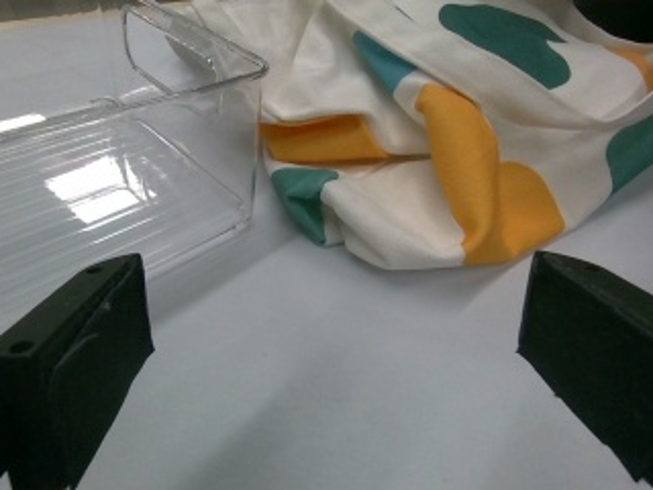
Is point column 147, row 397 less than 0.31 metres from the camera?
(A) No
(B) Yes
(B)
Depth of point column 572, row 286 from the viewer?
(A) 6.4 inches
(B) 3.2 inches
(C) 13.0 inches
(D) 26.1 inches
(B)
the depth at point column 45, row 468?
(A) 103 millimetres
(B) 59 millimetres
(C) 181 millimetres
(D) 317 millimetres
(B)
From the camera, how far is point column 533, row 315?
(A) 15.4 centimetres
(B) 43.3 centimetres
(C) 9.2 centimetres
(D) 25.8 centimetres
(C)
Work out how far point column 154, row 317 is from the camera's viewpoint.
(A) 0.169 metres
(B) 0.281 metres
(A)
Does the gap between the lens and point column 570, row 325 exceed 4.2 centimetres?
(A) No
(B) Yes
(B)
